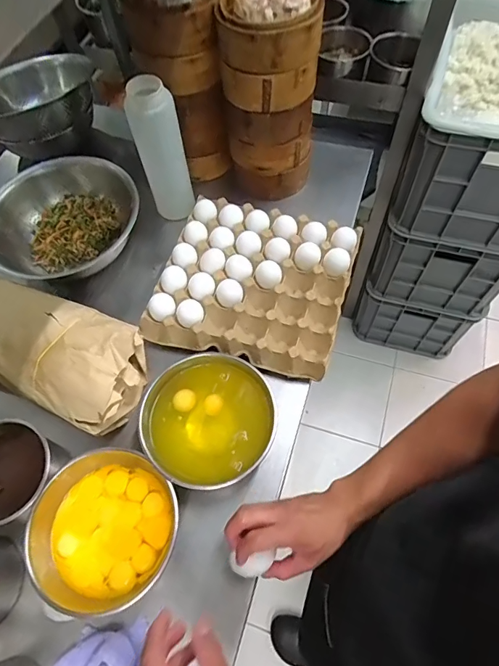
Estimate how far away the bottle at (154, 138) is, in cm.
67.0
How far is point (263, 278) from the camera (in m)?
0.630
